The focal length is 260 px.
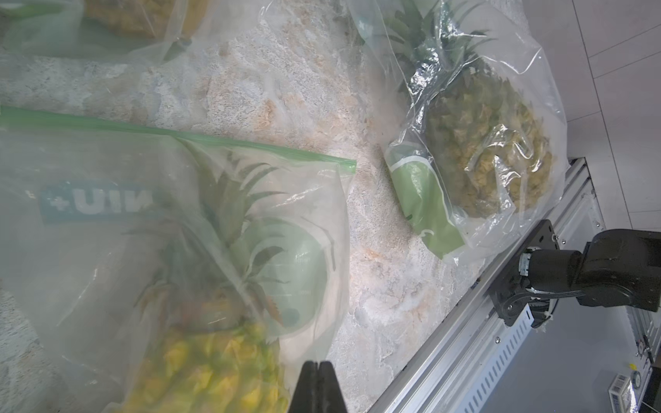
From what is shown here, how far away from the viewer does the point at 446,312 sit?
347mm

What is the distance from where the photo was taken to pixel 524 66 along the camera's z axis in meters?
0.273

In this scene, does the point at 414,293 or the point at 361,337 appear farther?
the point at 414,293

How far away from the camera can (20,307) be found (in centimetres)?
15.8

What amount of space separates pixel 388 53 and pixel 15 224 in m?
0.317

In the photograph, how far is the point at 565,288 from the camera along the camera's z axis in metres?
0.371

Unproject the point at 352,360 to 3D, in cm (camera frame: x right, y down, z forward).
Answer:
(2.4, 15.7, 27.3)

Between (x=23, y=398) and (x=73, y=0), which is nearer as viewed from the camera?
(x=73, y=0)

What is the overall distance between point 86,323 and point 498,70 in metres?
0.400

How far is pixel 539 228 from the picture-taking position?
45.4cm

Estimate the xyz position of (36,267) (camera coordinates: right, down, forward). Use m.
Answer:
(-0.197, 0.038, 0.163)

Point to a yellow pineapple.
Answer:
(200, 382)

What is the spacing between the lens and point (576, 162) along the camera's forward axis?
0.565 metres

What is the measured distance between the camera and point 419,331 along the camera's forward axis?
32.2 cm

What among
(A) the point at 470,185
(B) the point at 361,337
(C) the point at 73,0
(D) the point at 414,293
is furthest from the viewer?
(D) the point at 414,293

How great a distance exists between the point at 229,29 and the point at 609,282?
50.4 centimetres

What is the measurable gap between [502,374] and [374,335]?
0.247m

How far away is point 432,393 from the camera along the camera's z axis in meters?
0.320
